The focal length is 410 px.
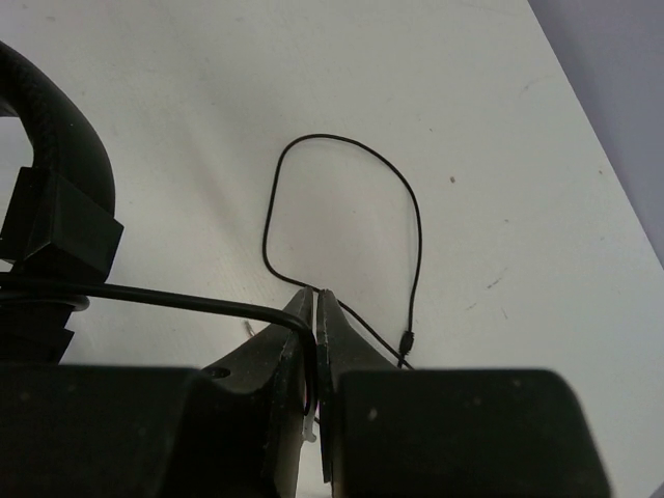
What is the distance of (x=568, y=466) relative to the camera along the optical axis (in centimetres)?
3.0

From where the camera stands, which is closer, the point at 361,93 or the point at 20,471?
the point at 20,471

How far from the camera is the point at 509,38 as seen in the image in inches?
18.33

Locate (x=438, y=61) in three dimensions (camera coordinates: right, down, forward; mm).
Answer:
(113, -206, 429)

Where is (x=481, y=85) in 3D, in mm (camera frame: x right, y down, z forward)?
(164, -186, 442)

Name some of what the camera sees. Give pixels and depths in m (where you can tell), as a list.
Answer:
- headband (57, 135): 0.109 m
- cable (418, 220)

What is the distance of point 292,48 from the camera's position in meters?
0.381

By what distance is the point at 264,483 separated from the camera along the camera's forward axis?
6.3 cm

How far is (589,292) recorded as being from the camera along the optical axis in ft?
1.444

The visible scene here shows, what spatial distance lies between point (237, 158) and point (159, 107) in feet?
0.247

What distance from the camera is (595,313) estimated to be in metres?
0.438

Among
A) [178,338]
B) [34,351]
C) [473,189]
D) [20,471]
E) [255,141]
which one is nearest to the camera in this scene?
[20,471]

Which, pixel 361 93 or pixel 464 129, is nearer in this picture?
pixel 361 93

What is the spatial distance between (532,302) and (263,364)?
402 millimetres

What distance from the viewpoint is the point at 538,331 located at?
1.351ft

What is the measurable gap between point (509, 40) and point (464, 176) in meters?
0.188

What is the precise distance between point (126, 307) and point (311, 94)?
0.804ft

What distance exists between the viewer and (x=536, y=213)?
17.16 inches
